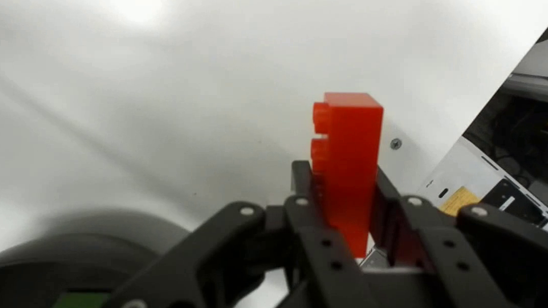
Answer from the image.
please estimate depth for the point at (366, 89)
24.1 cm
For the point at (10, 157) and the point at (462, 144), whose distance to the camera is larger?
the point at (462, 144)
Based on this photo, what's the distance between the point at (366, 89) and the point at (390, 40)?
3.2 cm
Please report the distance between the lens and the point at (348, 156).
15.1 cm
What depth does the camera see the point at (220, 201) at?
25.2 cm
